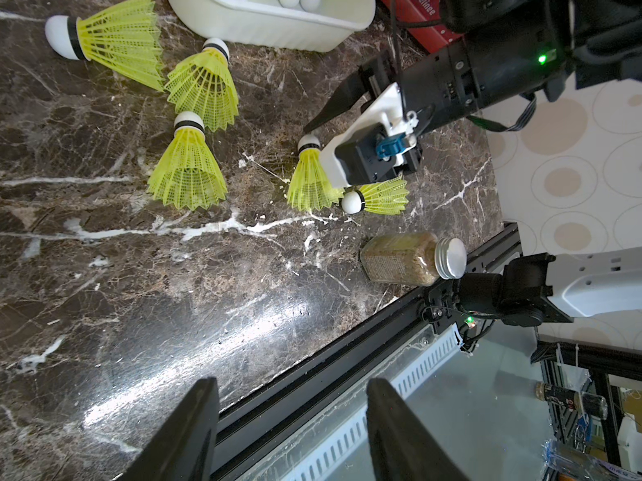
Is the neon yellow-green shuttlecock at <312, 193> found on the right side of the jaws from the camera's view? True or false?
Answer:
True.
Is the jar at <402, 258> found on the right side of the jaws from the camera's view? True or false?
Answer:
True.
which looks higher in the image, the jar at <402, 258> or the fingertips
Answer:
The jar at <402, 258>.
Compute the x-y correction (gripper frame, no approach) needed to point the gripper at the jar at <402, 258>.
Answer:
130 mm right, 79 mm down.
